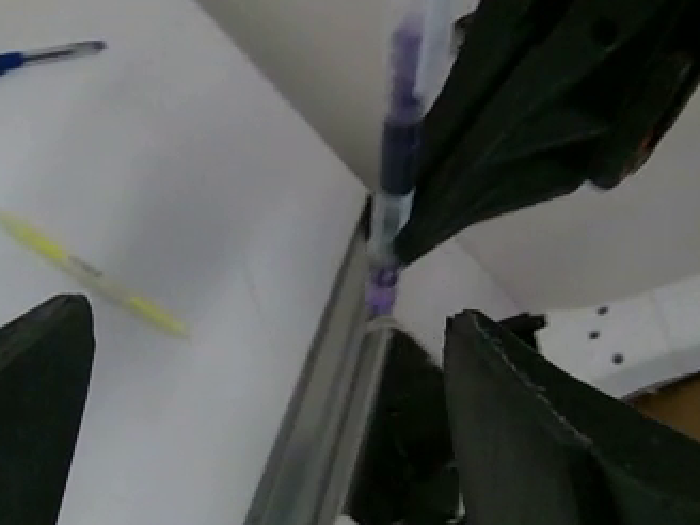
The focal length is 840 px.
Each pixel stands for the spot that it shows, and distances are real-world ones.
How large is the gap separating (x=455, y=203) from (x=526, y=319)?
1.213ft

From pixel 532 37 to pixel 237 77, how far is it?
54.0 cm

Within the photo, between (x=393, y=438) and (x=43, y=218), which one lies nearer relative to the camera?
(x=43, y=218)

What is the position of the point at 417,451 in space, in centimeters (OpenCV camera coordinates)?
(5.0, 14.2, 64.3)

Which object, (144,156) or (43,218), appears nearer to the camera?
(43,218)

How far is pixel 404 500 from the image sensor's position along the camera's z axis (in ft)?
2.061

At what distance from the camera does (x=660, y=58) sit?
0.243 meters

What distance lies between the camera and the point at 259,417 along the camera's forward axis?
56.7 cm

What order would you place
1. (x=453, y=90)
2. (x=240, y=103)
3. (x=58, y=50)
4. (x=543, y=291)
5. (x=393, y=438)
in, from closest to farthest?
(x=453, y=90), (x=58, y=50), (x=393, y=438), (x=240, y=103), (x=543, y=291)

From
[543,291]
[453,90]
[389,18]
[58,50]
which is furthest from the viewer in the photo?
[543,291]

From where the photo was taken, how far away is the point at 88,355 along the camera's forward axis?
0.145 metres

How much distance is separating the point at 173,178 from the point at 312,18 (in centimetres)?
26.4

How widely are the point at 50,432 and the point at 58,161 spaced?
1.450 ft

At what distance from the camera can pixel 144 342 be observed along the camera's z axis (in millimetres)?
518

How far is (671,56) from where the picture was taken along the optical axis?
243 millimetres

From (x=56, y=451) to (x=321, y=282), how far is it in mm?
566

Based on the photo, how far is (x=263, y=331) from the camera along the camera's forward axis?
1.999 ft

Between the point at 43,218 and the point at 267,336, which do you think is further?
the point at 267,336

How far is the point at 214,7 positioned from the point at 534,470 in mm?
772

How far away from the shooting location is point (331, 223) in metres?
0.749

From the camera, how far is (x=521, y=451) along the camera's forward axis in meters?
0.100

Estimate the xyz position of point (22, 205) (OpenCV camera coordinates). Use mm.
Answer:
(-197, -34, 492)

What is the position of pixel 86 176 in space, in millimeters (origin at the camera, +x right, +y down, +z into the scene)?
(-174, -57, 543)
